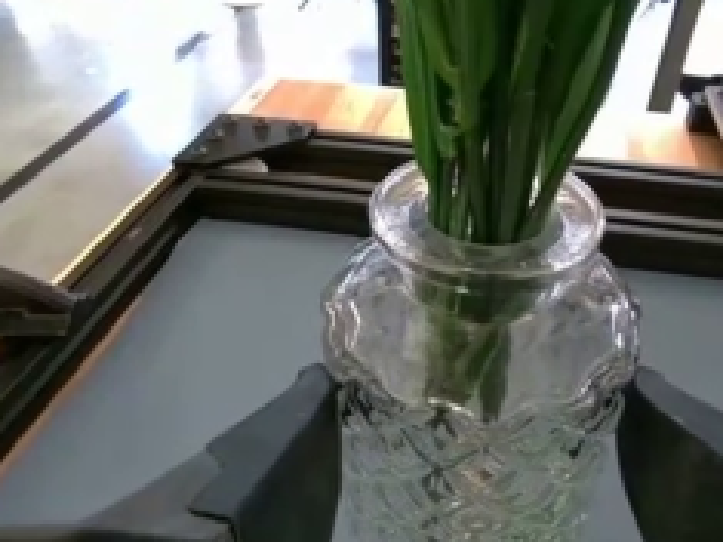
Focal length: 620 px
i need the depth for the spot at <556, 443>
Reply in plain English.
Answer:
About 0.09 m.
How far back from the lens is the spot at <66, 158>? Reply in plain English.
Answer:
The camera is 2.17 m from the spot at <66, 158>.
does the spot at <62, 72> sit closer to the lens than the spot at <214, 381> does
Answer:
no
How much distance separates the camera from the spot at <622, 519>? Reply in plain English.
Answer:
Estimated at 0.19 m.
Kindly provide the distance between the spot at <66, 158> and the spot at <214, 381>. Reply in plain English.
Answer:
Around 2.17 m.
